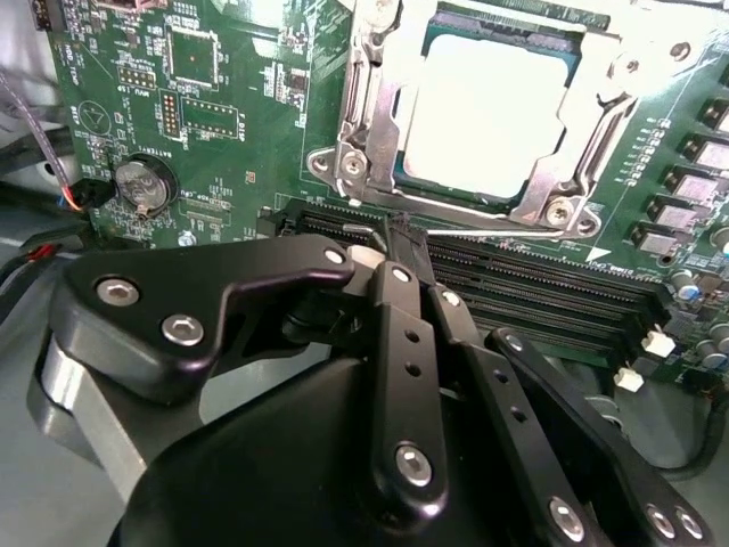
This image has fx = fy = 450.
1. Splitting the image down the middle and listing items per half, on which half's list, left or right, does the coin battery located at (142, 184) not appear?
right
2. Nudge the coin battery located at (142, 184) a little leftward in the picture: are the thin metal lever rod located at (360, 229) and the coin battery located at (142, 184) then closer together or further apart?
further apart
